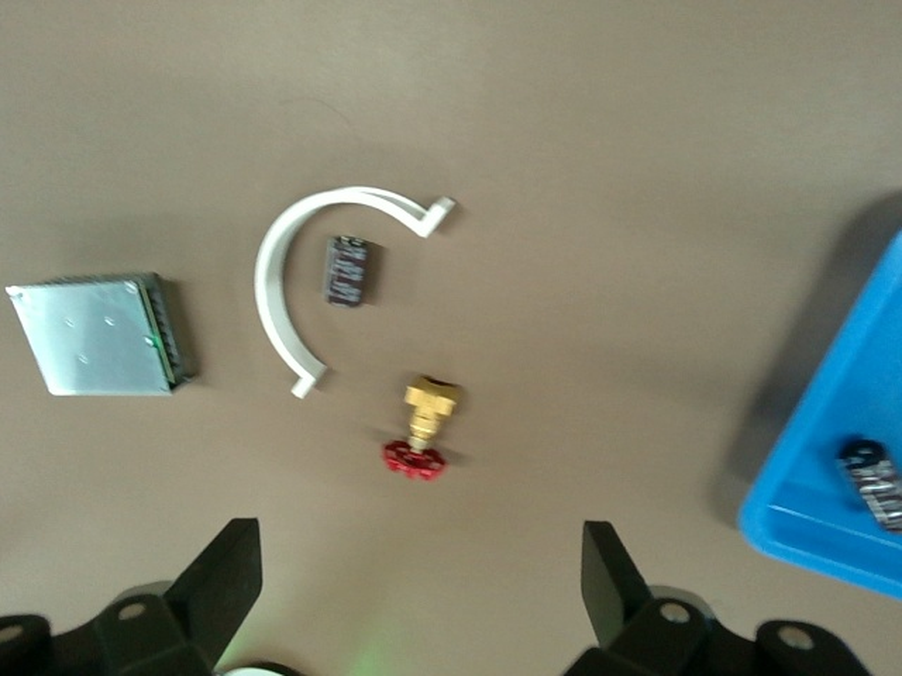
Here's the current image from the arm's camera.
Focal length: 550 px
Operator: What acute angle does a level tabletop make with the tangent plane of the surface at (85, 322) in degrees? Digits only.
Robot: 1
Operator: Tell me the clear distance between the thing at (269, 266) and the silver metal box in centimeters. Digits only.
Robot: 9
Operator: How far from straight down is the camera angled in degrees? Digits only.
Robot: 24
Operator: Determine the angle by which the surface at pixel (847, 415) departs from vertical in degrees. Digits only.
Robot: 89
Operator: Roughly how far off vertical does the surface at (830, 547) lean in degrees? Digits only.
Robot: 24
